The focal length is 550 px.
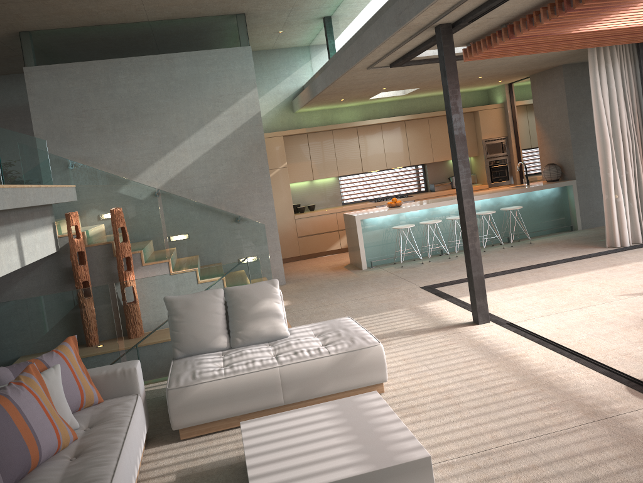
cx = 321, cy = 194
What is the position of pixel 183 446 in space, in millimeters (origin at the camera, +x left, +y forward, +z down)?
(947, 3794, 1716)

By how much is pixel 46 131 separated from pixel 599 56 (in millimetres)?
8074

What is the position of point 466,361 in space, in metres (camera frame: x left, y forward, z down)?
(-1.20, 4.57, 1.37)

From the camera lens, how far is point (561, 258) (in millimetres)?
7897

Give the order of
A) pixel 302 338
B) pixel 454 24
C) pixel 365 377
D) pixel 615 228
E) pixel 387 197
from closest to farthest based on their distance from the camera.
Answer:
pixel 365 377
pixel 302 338
pixel 454 24
pixel 615 228
pixel 387 197

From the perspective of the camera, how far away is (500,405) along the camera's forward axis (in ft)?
12.2

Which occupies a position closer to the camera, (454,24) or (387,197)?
(454,24)

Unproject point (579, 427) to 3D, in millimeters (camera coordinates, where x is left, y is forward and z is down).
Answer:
(-1537, 3300, 1384)

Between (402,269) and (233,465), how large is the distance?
557 cm

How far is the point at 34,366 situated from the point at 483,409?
2.82 metres

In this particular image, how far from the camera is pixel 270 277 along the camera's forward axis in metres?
7.46

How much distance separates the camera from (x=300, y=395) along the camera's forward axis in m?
3.98

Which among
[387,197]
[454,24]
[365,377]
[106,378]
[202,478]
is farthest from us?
[387,197]

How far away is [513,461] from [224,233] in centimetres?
496

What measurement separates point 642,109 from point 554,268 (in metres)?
2.79

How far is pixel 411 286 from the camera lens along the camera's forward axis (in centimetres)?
747

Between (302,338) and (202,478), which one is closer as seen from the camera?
(202,478)

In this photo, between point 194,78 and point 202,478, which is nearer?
point 202,478

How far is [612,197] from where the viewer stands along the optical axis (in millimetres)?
8005

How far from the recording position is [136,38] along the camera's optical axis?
27.3ft

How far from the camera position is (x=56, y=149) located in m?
8.11

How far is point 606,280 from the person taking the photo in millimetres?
6466

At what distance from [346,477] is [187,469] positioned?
129cm
